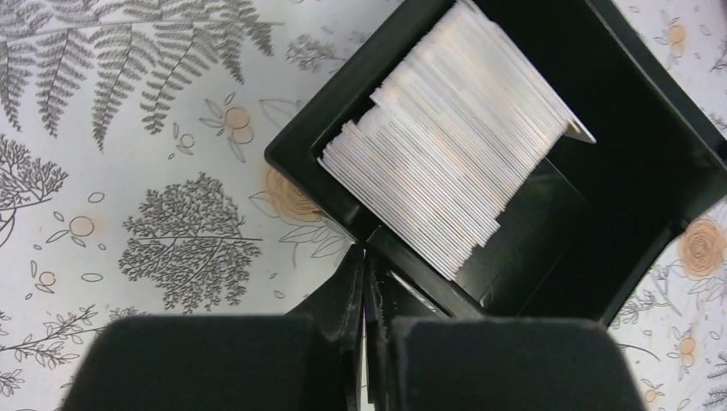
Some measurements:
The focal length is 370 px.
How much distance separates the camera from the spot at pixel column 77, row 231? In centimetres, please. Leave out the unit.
15.7
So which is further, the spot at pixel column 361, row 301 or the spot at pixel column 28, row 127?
spot at pixel column 28, row 127
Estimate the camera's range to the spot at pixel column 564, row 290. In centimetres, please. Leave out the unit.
18.9
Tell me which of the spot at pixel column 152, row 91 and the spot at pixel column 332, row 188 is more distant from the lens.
spot at pixel column 152, row 91
